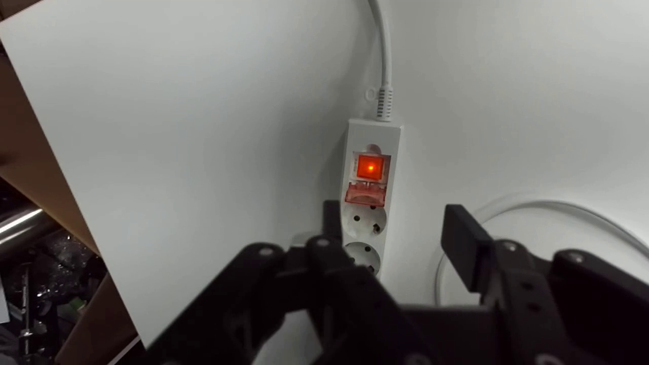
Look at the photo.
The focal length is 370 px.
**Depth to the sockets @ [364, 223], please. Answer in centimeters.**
around 32.6 centimeters

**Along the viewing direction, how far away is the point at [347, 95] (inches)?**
around 13.6 inches

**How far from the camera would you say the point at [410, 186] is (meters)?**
around 0.353 meters

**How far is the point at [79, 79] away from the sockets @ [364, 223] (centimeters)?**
around 32.7 centimeters

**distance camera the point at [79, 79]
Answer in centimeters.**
around 38.5 centimeters

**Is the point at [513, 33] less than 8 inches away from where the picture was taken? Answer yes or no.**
no

